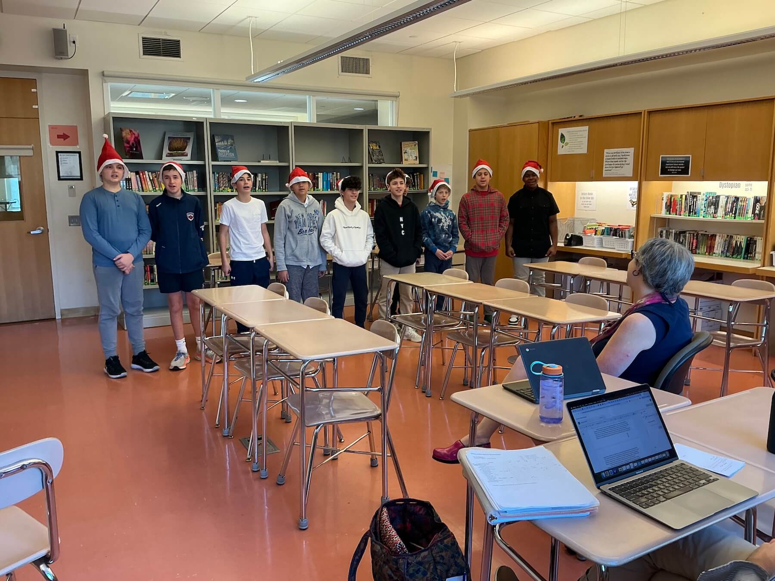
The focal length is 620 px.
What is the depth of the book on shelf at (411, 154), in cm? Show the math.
Endpoints: (410, 141), (410, 164)
True size ≈ 31.3 cm
Apparent size = 164 - 141 = 23 px
Depth = focal length · true size / apparent size = 620 · 31.3 / 23 = 843.7 cm
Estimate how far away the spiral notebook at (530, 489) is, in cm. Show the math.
Endpoints: (461, 456), (598, 505)
True size ≈ 34.8 cm
Apparent size = √((598 - 461)² + (505 - 456)²) = 145 px
Depth = focal length · true size / apparent size = 620 · 34.8 / 145 = 148.8 cm
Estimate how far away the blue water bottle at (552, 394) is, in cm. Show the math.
Endpoints: (552, 363), (550, 423)
True size ≈ 19.4 cm
Apparent size = √((552 - 550)² + (423 - 363)²) = 60 px
Depth = focal length · true size / apparent size = 620 · 19.4 / 60 = 200.5 cm
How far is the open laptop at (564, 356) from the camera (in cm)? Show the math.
Endpoints: (504, 386), (601, 375)
True size ≈ 34.4 cm
Apparent size = √((601 - 504)² + (386 - 375)²) = 98 px
Depth = focal length · true size / apparent size = 620 · 34.4 / 98 = 217.6 cm
